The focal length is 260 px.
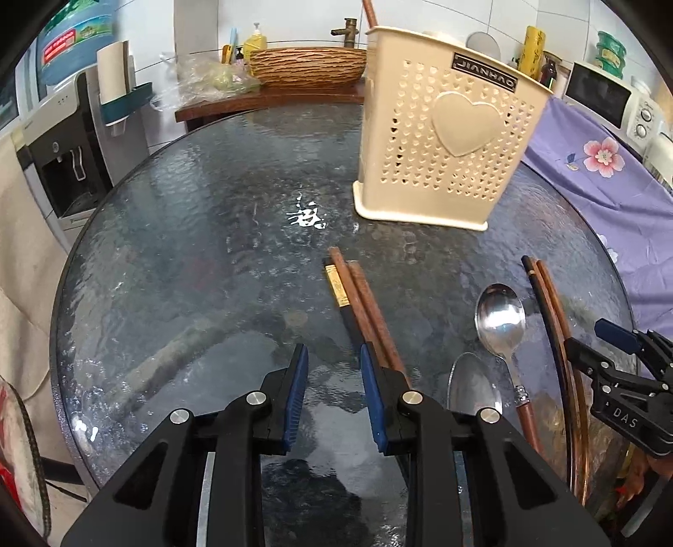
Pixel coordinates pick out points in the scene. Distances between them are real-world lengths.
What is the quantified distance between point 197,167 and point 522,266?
1.265 feet

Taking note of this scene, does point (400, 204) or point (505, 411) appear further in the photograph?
point (400, 204)

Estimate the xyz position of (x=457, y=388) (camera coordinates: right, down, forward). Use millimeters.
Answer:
(62, 54, 114)

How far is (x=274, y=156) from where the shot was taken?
28.9 centimetres

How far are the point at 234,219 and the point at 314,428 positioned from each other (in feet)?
0.583

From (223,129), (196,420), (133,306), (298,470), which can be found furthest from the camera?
(223,129)

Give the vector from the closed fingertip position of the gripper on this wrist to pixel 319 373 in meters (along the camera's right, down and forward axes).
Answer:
(-0.009, 0.014, 0.003)

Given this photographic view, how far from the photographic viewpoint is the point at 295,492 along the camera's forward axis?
0.304 ft

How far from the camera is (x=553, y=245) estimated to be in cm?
23.1

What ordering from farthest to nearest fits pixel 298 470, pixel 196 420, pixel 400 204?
pixel 400 204 > pixel 298 470 > pixel 196 420

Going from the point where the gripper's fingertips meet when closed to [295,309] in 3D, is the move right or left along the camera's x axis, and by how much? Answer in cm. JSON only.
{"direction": "left", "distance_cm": 2.5}

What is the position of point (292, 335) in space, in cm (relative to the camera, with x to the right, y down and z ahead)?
(-2.5, 3.1, 14.6)

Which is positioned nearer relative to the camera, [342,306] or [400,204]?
[342,306]

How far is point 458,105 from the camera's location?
128 mm

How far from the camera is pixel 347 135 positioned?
0.351 metres

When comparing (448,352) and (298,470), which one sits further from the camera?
(448,352)

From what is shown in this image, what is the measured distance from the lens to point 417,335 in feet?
0.498

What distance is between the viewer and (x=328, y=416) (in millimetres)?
119

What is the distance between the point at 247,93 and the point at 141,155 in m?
0.417

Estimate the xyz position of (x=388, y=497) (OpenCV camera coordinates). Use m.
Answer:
(0.026, 0.105, 0.093)

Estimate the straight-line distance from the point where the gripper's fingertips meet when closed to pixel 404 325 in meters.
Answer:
0.050

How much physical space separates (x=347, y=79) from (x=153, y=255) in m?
0.757

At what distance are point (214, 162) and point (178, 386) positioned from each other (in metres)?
0.277

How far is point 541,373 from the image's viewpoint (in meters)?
0.134

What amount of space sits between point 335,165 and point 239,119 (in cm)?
29.0

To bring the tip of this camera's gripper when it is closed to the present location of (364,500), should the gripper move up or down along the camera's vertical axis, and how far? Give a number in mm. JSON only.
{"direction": "down", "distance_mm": 71}

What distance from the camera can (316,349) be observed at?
14.2 cm
